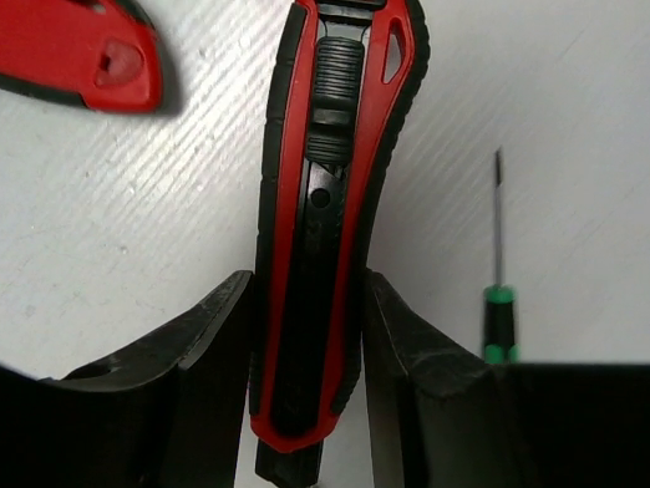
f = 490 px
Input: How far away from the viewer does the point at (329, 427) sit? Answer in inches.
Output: 5.8in
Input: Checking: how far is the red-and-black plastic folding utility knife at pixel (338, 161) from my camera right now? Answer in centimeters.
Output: 13.0cm
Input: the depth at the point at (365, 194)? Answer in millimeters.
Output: 133mm
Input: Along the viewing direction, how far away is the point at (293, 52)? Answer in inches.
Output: 4.9in
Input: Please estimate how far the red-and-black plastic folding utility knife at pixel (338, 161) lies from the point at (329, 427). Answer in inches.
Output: 3.1in
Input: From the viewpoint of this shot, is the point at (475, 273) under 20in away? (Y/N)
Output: Y
